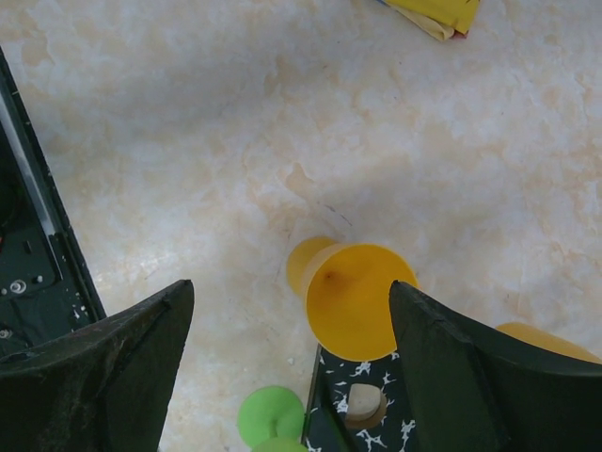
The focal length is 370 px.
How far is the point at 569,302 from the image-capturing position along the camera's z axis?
0.468 meters

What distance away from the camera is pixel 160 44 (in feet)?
1.290

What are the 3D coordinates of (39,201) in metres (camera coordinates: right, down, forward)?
(-0.268, -0.029, 0.373)

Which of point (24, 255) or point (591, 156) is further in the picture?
point (591, 156)

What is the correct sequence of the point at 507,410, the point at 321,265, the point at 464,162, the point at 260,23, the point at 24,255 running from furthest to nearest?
the point at 464,162, the point at 260,23, the point at 24,255, the point at 321,265, the point at 507,410

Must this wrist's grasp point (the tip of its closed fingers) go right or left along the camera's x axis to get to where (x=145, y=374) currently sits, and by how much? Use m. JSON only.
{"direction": "left", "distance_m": 0.038}

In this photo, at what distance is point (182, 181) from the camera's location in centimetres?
39.7

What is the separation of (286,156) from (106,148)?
191 mm

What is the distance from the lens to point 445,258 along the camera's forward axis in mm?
442

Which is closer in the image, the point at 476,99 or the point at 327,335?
the point at 327,335

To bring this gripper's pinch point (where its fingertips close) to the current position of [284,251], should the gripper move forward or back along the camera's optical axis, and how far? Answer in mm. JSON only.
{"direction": "forward", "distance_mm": 265}

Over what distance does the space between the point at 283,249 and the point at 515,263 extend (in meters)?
0.292

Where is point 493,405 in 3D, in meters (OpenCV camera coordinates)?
(0.038, 0.034, 0.071)

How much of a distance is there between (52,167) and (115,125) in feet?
0.252

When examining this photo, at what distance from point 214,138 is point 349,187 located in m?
0.160

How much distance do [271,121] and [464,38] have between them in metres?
0.259

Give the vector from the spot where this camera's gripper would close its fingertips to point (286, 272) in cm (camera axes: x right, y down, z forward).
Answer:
(-1.2, 2.9, 26.5)

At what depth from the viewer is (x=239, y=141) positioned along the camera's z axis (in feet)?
1.332

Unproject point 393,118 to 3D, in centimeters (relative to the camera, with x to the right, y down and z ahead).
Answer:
(10.9, -13.0, 43.2)

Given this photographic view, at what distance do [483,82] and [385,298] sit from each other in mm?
322

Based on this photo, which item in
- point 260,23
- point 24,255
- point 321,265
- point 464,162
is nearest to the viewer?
point 321,265

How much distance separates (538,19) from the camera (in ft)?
1.504

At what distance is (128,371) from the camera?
89 millimetres

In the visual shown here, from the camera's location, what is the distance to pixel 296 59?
415 millimetres

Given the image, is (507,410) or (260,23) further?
(260,23)

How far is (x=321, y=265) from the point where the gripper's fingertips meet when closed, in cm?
10.8

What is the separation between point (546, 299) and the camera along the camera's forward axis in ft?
1.519
